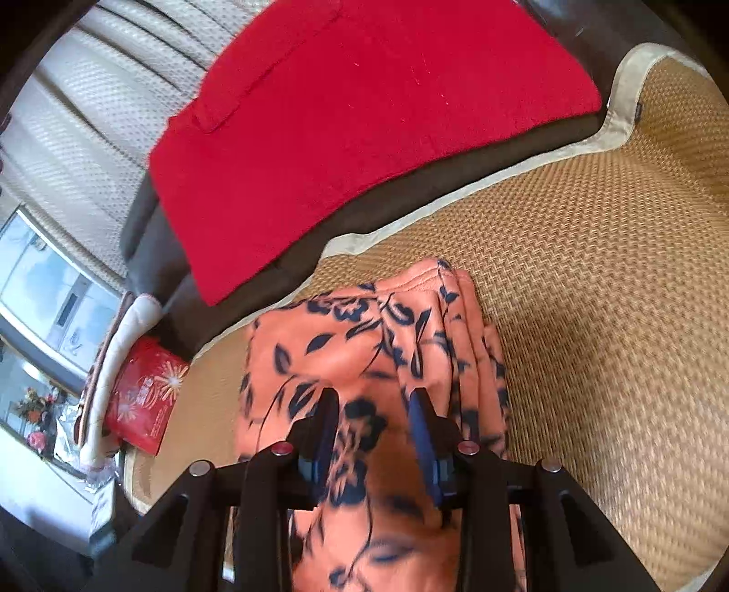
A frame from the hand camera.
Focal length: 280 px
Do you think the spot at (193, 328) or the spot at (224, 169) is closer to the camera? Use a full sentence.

Measured from the camera, the closer of the spot at (193, 328) and the spot at (224, 169) is the spot at (224, 169).

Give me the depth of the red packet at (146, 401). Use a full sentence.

The camera sees the red packet at (146, 401) at a depth of 563 millimeters.

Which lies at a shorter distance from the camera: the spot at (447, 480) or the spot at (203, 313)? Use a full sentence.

Looking at the spot at (447, 480) and the spot at (203, 313), what sits nearer the lens is the spot at (447, 480).

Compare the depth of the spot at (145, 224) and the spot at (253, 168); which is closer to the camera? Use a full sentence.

In this photo, of the spot at (145, 224) and the spot at (253, 168), the one closer to the camera is the spot at (253, 168).

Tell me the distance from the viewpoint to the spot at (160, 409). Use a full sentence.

Measured from the camera, the spot at (160, 409) is 585 millimeters away.

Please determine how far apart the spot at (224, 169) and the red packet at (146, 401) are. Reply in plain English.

Straight-line distance, the spot at (224, 169) to the red packet at (146, 401): 622 millimeters.

